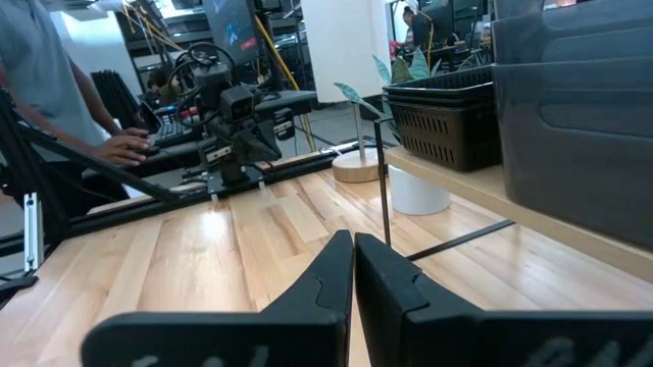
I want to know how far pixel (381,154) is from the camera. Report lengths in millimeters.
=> approx. 357 mm
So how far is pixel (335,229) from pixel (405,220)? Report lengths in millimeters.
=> approx. 111 mm
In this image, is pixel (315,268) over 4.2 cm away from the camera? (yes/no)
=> yes
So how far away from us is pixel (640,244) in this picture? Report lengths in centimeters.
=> approx. 14.6 cm
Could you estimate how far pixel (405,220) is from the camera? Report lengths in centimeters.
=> approx. 52.0 cm
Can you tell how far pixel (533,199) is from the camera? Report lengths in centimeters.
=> approx. 18.9 cm
